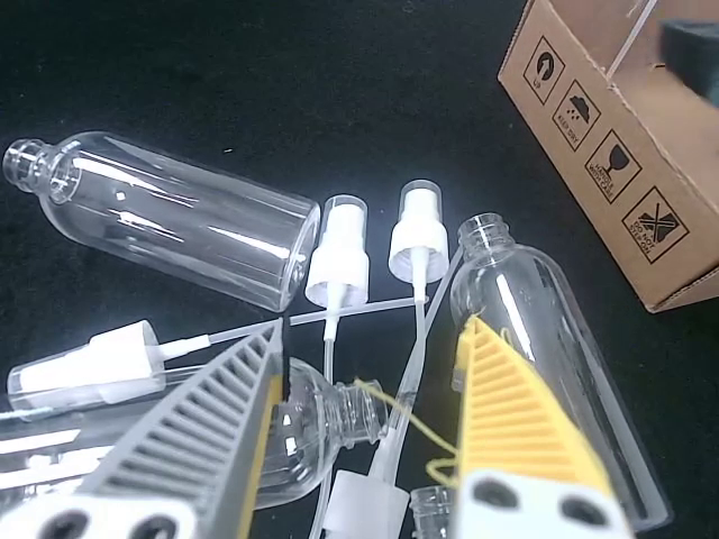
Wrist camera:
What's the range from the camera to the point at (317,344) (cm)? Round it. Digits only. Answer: 20
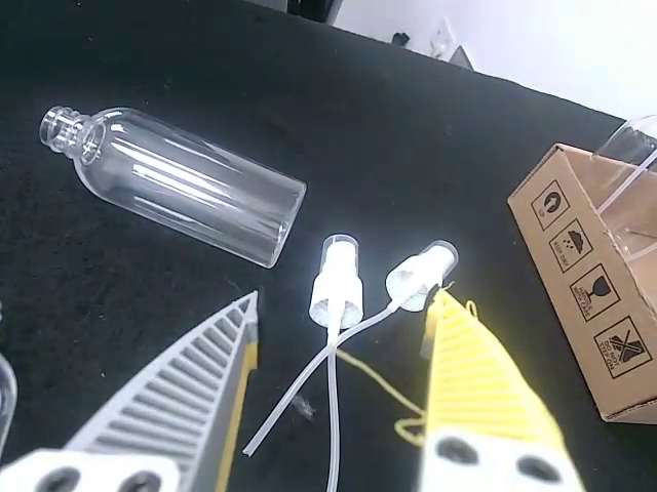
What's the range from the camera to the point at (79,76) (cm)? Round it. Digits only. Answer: 27
